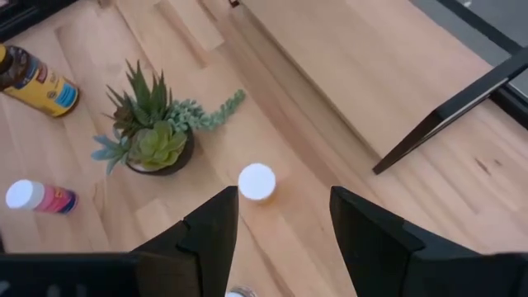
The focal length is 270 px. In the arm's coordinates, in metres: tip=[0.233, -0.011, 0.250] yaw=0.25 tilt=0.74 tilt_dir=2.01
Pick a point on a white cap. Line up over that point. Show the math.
White cap: at (25, 195)
Spot straight below the gripper: (303, 235)
Offset right in the image: about -0.353 m
Offset up in the image: about 0.045 m
Image right, in the arm's axes = (cos(yaw), sin(yaw)) = (cos(0.25), sin(0.25)) = (0.969, 0.247)
Image up, in the arm's axes = (-sin(yaw), cos(yaw)) = (-0.247, 0.969)
Move = offset right * image right + offset up * image up = -0.353 * (0.969, 0.247) + 0.045 * (-0.247, 0.969) = (-0.353, -0.044) m
New position = tip + move = (0.233, -0.011) + (-0.353, -0.044) = (-0.120, -0.055) m
Distance to move = sqrt((-0.353)^2 + (-0.044)^2) = 0.356 m
Already lined up (within 0.02 m)? 0.356 >= 0.02, so no
